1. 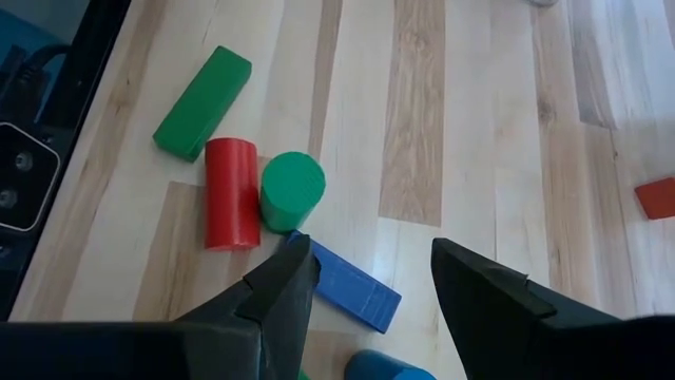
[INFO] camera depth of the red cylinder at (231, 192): 183 millimetres
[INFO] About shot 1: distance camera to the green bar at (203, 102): 206 millimetres
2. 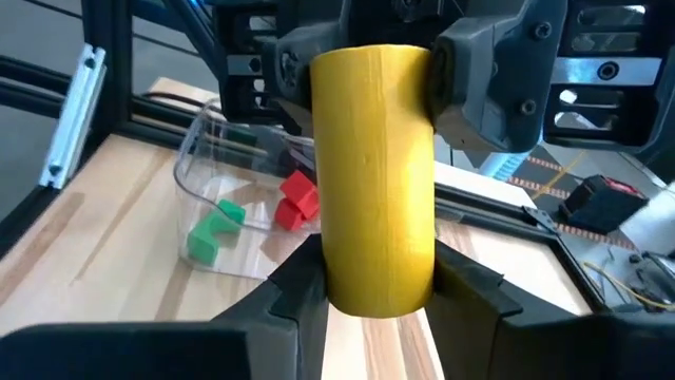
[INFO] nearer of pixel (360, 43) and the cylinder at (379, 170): the cylinder at (379, 170)
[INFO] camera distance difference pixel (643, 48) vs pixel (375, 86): 53 millimetres
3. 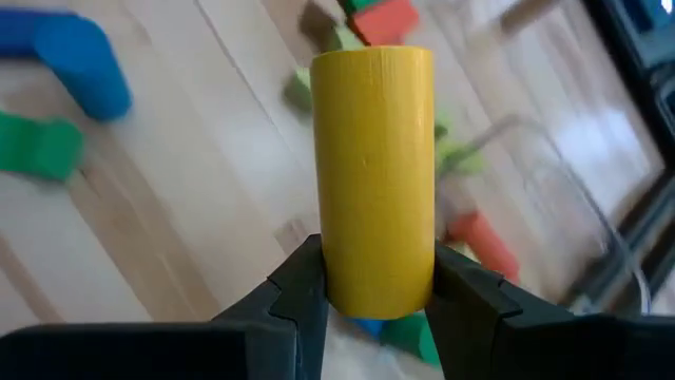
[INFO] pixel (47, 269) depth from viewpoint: 191 millimetres
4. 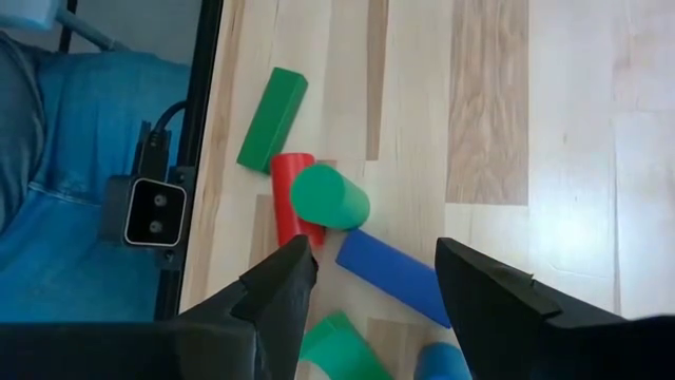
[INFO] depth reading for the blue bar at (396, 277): 196 millimetres
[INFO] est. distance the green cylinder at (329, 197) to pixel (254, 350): 115 millimetres
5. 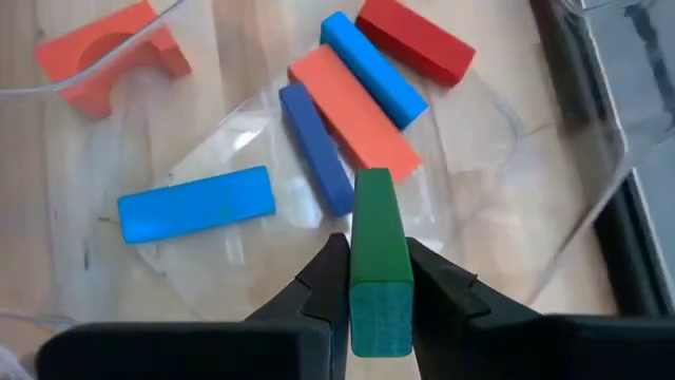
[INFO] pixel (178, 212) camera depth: 177 millimetres
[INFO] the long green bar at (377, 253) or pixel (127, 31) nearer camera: the long green bar at (377, 253)
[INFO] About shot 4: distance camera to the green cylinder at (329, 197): 169 millimetres
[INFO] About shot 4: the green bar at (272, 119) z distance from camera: 238 millimetres
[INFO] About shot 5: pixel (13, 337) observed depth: 171 millimetres
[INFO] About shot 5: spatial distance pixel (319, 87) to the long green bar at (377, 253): 135 millimetres
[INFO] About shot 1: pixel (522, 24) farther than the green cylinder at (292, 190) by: 155 millimetres
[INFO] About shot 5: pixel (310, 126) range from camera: 187 millimetres
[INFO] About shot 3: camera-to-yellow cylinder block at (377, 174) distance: 77 millimetres
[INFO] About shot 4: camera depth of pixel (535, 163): 199 millimetres
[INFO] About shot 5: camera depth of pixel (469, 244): 215 millimetres
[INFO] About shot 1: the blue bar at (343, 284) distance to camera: 195 millimetres
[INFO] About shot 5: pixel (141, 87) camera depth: 203 millimetres
